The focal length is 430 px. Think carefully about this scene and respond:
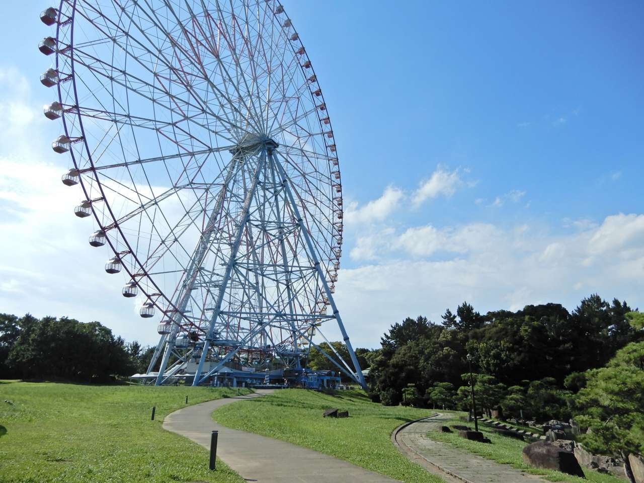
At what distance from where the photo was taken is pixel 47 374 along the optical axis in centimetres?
5531

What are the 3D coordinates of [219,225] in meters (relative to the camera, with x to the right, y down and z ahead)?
(-8.16, -1.30, 34.44)

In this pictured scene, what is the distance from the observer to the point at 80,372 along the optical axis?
189ft

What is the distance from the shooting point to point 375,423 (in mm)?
21422

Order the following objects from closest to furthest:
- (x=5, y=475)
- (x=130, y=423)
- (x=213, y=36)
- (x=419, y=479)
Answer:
(x=5, y=475) → (x=419, y=479) → (x=130, y=423) → (x=213, y=36)

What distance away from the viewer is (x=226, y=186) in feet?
112

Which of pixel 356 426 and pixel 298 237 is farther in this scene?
pixel 298 237

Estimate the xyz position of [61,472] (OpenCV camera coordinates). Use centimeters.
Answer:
(-495, 439, 822)

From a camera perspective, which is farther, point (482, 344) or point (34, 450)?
point (482, 344)

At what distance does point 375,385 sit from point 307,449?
36.5 m

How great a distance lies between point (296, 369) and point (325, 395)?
373 inches

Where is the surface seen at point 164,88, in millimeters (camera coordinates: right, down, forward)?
(-9314, -9047, 25531)

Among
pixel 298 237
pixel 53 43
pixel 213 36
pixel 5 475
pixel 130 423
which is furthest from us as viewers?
pixel 298 237

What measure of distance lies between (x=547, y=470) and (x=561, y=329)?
44293mm

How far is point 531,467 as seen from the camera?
41.6 feet

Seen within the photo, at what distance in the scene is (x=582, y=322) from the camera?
55781 millimetres

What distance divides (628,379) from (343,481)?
14.9 meters

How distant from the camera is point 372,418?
77.7 feet

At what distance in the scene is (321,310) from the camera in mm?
43250

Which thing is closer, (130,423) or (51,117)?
(130,423)

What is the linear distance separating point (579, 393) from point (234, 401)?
768 inches

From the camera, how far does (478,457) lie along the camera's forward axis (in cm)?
1434

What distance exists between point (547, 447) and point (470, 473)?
13.8ft
